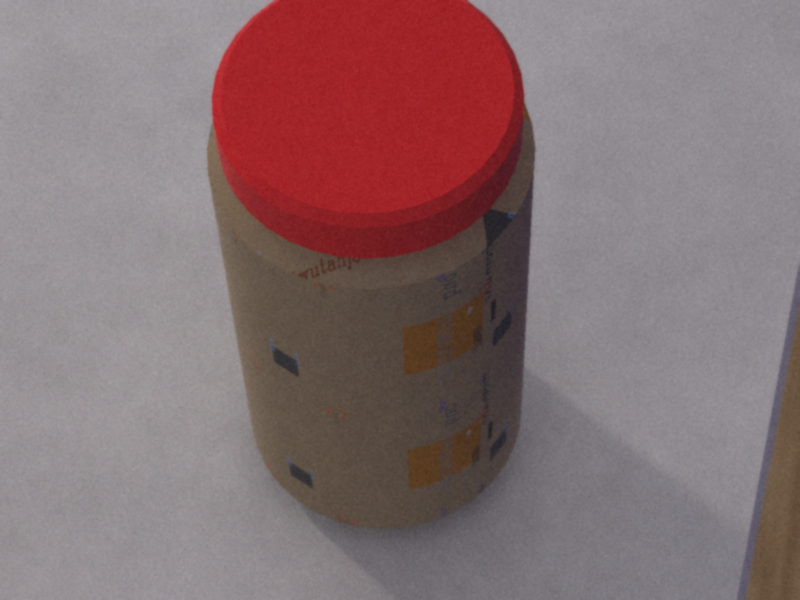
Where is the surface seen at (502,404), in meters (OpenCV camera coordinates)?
(0.023, 0.024, 0.504)

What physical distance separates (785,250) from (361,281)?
6.94 inches

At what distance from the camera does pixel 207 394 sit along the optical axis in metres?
0.554

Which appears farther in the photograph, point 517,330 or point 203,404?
point 203,404

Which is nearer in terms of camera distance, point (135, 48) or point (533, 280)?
point (533, 280)

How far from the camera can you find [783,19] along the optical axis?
2.000 ft

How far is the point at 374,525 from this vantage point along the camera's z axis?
0.526 metres

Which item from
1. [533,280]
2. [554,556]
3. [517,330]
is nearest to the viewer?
[517,330]

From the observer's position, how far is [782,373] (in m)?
0.554

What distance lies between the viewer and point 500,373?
49.0cm

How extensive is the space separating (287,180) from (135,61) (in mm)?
197

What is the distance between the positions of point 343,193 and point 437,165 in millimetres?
19

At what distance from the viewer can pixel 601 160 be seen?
58.7 centimetres

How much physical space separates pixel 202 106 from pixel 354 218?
19.1 centimetres

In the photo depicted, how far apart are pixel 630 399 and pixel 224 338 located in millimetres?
103

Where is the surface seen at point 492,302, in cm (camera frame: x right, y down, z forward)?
(1.9, 0.1, 45.8)

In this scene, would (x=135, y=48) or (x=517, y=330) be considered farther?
(x=135, y=48)

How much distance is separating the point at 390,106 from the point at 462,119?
0.014 metres

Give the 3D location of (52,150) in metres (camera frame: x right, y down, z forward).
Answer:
(-0.093, -0.040, 0.593)

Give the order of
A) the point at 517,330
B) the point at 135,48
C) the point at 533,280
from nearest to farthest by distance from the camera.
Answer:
the point at 517,330, the point at 533,280, the point at 135,48

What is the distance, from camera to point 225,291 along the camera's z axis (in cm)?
56.9

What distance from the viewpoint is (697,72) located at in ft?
1.972

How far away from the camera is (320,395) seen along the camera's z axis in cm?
47.5
